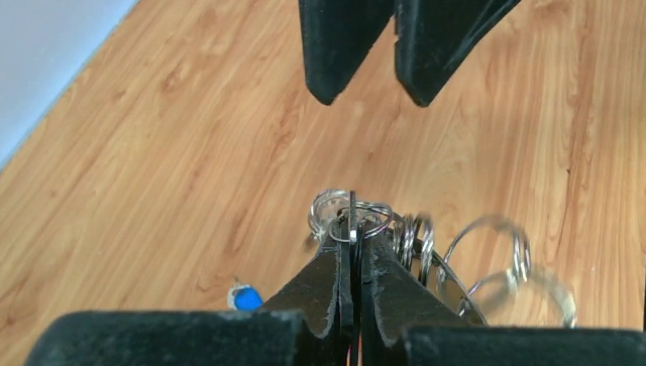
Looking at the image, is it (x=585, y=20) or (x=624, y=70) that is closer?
(x=624, y=70)

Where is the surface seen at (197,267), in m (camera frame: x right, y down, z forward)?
(-0.121, 0.082, 0.435)

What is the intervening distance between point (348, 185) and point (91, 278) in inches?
10.84

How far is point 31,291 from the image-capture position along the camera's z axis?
0.467 m

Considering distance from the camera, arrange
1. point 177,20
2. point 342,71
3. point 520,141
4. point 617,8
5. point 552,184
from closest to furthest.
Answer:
1. point 342,71
2. point 552,184
3. point 520,141
4. point 617,8
5. point 177,20

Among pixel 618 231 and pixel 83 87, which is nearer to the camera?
pixel 618 231

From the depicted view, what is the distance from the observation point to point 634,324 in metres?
0.318

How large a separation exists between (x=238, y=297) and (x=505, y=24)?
425 mm

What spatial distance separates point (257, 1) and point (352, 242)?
0.582 meters

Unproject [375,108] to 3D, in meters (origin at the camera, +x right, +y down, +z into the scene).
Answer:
(0.059, -0.083, 0.481)

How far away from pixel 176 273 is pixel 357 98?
265mm

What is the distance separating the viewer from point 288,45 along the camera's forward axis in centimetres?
56.3

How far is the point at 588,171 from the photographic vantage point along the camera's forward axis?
0.386 metres

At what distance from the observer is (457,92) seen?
466 millimetres

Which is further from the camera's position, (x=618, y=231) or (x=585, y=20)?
(x=585, y=20)

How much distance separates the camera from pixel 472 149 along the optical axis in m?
0.427

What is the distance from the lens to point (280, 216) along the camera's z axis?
442 millimetres

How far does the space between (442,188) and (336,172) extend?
10.9 centimetres

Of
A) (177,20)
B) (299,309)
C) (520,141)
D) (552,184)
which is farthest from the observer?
(177,20)

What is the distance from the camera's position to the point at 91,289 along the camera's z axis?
45.0 centimetres

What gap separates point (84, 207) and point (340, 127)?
29.9cm

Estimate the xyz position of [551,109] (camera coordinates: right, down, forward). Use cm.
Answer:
(23.5, -7.6, 42.8)

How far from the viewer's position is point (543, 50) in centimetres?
46.7
